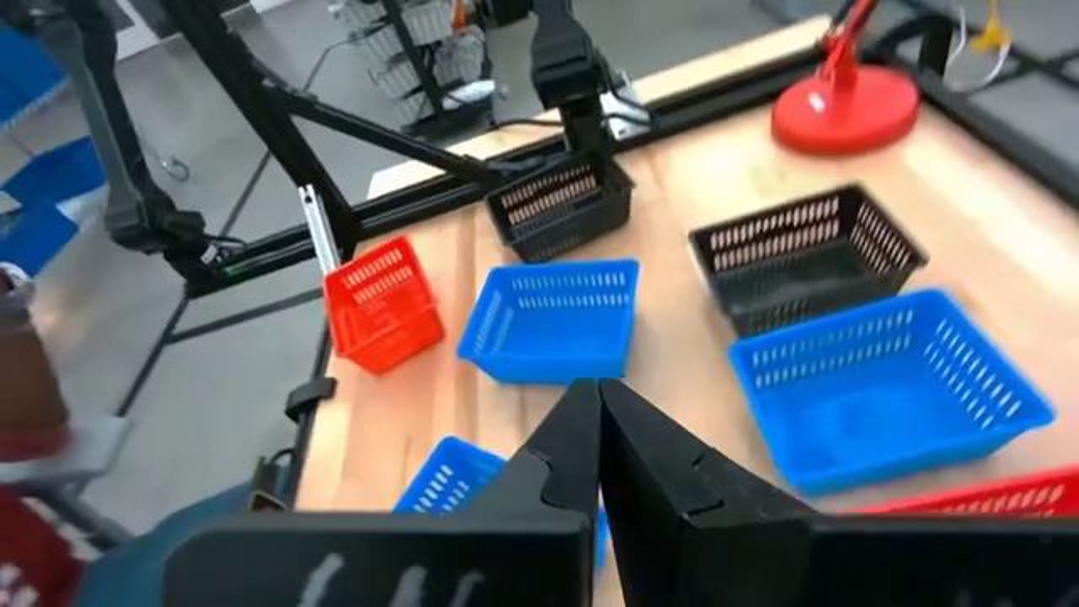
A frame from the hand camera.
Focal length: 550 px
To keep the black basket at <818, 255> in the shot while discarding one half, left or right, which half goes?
left

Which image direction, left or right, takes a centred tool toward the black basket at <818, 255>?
right

